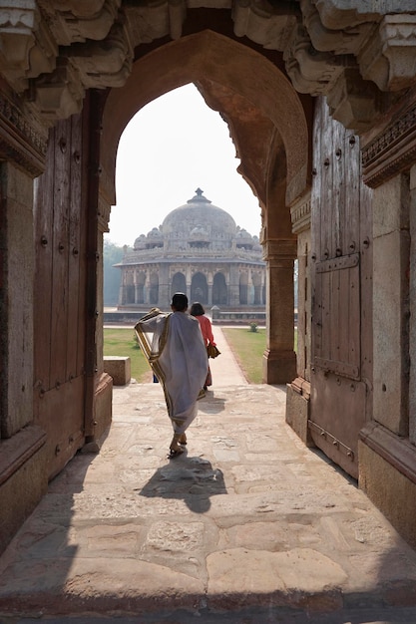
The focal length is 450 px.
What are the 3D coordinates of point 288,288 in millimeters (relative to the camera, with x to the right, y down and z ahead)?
(1494, -433, 8336)

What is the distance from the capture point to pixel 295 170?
5.13 metres

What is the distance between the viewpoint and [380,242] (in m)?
2.99

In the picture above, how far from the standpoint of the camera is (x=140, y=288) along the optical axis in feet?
145

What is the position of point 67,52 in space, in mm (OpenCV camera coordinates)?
(-809, -1495, 2594)

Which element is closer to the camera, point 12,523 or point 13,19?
point 13,19

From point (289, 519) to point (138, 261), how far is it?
139ft

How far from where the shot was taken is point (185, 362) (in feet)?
13.8

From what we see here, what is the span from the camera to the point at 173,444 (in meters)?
4.11

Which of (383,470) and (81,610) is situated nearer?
(81,610)

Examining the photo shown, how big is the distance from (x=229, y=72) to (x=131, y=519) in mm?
4658

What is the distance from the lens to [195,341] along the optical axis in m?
4.29

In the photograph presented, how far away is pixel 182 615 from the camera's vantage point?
1920 millimetres

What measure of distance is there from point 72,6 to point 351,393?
3133 mm

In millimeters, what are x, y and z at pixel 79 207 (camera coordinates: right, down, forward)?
(-1169, -947, 4094)

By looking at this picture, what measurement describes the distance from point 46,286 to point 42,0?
1.78 meters

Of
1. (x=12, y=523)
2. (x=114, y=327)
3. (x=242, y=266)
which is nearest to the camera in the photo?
(x=12, y=523)

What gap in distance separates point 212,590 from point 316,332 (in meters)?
2.80

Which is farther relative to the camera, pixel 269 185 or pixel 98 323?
pixel 269 185

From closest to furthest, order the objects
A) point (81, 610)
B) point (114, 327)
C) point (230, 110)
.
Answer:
point (81, 610) < point (230, 110) < point (114, 327)

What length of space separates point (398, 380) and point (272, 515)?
3.72 ft

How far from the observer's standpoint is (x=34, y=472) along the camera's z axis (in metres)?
2.82

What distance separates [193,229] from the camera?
149 ft
